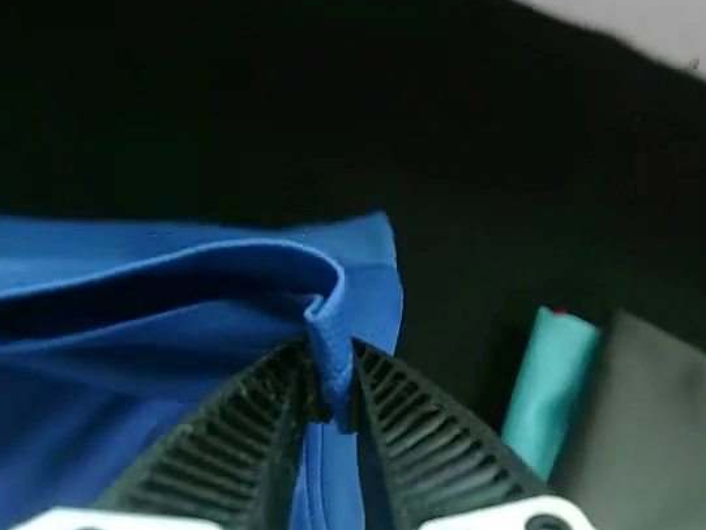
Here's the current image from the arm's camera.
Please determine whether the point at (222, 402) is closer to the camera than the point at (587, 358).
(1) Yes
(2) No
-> (1) Yes
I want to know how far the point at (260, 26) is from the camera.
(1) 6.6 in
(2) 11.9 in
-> (2) 11.9 in
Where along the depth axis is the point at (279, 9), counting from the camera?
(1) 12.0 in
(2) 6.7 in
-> (1) 12.0 in
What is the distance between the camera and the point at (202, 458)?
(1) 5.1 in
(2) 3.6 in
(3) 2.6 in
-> (2) 3.6 in
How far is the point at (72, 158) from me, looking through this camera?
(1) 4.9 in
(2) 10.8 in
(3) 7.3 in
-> (2) 10.8 in
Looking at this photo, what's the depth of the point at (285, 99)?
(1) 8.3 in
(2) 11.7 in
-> (2) 11.7 in
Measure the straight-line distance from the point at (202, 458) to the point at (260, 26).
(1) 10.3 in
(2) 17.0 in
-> (1) 10.3 in
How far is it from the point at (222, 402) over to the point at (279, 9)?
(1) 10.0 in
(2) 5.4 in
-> (1) 10.0 in
